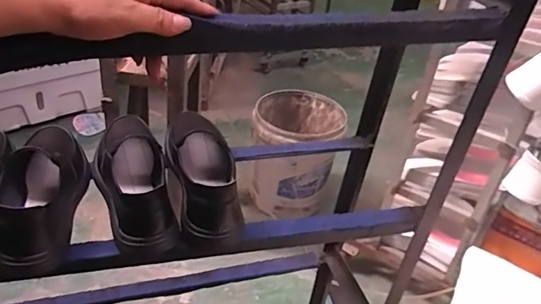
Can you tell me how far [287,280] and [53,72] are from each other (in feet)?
4.053

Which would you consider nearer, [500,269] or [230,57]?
[500,269]

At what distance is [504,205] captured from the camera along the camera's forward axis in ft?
4.441

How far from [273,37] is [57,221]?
340mm

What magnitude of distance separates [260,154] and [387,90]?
0.228 m

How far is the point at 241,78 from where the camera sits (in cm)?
258.5

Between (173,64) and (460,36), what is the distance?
2.653ft

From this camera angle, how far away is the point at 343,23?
0.470 meters

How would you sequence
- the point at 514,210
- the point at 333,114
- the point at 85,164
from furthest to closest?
the point at 333,114
the point at 514,210
the point at 85,164

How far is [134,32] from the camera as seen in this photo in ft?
1.283

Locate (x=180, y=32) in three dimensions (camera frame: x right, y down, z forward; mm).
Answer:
(-83, -109, 416)

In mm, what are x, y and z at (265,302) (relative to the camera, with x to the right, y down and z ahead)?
(-19, 432, 1387)

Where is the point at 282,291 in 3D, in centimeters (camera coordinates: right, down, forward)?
(2.9, 41.1, 143.0)

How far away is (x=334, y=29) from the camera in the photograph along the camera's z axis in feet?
1.535

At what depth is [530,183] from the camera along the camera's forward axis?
112.7 centimetres

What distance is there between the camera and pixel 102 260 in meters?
0.575

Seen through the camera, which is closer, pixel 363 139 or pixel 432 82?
pixel 363 139

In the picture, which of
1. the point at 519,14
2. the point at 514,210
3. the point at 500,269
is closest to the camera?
the point at 519,14

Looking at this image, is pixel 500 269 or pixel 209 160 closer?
pixel 209 160

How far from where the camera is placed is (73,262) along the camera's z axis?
561 millimetres

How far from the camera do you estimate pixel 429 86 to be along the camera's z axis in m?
1.189

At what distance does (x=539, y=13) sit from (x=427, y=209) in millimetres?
577
